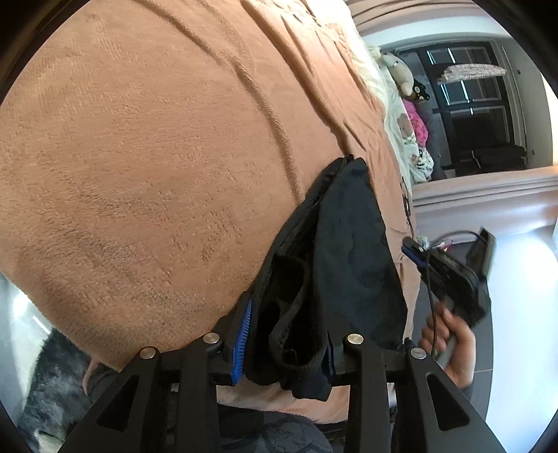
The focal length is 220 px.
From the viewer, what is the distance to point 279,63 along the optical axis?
18.9 centimetres

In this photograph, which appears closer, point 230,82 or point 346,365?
point 346,365

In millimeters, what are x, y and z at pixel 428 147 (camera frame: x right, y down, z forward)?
(1256, -771, 1372)

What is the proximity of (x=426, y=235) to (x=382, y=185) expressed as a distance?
5.220 ft

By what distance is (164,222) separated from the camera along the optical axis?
0.292ft

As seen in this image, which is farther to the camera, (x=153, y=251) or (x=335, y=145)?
(x=335, y=145)

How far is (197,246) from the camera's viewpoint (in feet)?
0.334

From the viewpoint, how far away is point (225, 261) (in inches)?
4.49

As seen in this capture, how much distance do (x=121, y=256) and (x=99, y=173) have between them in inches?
1.45

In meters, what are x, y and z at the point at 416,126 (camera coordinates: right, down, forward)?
(1.076, -0.877, 1.261)

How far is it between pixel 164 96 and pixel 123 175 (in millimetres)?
52

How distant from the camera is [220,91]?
0.392 feet

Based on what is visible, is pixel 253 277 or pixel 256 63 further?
pixel 256 63

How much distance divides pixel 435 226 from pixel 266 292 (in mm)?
1997

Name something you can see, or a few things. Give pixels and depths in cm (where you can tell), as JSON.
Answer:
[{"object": "dark window", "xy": [471, 105]}, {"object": "dark navy pants", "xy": [349, 251], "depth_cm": 21.1}, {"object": "tan blanket", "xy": [157, 157], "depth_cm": 8.7}]

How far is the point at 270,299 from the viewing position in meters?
0.127

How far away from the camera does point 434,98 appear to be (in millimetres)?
1368

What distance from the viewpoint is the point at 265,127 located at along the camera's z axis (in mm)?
156
